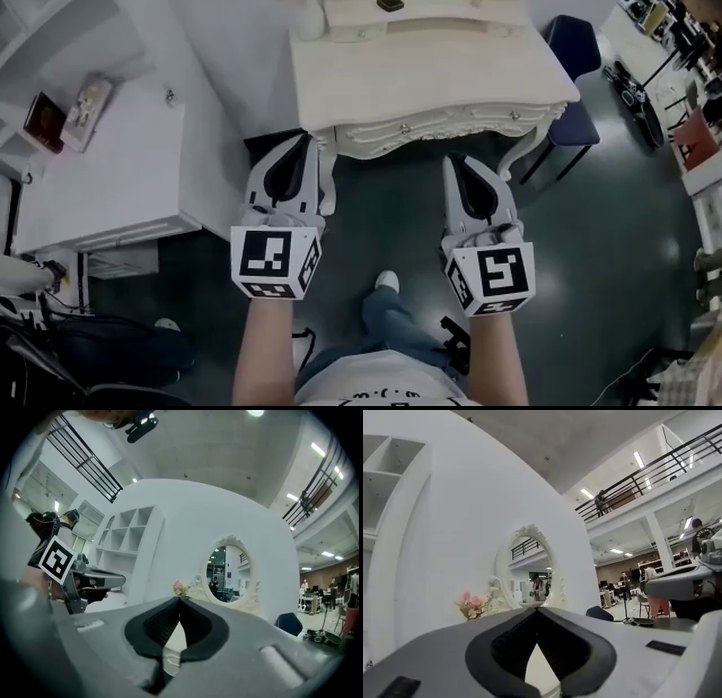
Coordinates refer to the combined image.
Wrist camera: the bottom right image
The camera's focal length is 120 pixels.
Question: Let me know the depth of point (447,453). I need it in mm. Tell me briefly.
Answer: Point (447,453) has a depth from the camera of 677 mm.

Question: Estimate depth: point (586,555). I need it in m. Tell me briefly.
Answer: Relative to the camera, point (586,555) sits at a depth of 1.58 m.

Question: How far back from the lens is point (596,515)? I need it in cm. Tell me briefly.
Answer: Seen from the camera, point (596,515) lies at a depth of 365 cm.

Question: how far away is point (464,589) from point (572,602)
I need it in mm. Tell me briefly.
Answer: As the crow flies, point (572,602) to point (464,589) is 919 mm.

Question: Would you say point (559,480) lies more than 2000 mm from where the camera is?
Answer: yep

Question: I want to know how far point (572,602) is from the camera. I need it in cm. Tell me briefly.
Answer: From where the picture was taken, point (572,602) is about 112 cm away.

